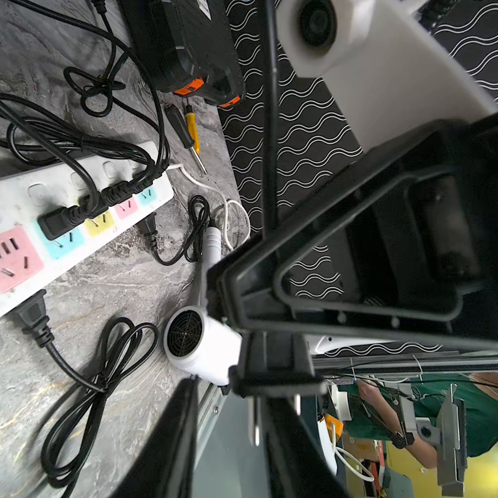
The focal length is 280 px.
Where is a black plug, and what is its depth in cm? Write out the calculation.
Location: (28, 313)
Opposite edges: (26, 299), (53, 338)
Apparent span = √((53 - 26)² + (338 - 299)²) = 47 px
True span ≈ 3.6 cm
Distance = focal length × true span / apparent span = 280 × 3.6 / 47 = 21.4 cm
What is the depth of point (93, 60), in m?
0.337
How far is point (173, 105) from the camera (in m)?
0.467
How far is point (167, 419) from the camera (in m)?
0.073
